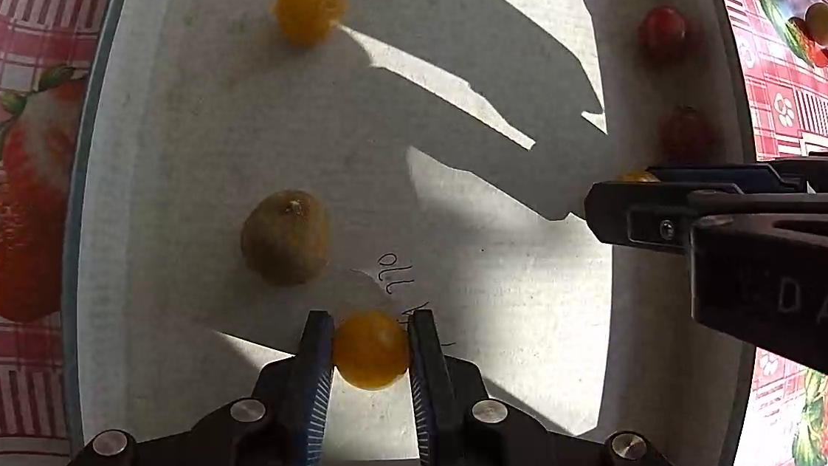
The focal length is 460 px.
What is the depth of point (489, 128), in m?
0.144
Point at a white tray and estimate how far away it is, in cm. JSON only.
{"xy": [133, 117], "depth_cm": 13.0}
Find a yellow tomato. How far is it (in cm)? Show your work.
Pixel: (371, 349)
Opposite edges: (370, 310), (370, 390)
Apparent size = 390 - 310 = 80 px
Physical size: about 2.2 cm
Distance = focal length * physical size / apparent size = 460 * 2.2 / 80 = 12.7 cm
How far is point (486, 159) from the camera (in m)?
0.142
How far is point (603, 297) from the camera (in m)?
0.140
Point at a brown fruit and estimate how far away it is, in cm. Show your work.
Pixel: (285, 236)
Opposite edges: (285, 190), (285, 286)
Apparent size = 286 - 190 = 96 px
Physical size: about 2.5 cm
Distance = focal length * physical size / apparent size = 460 * 2.5 / 96 = 12.0 cm
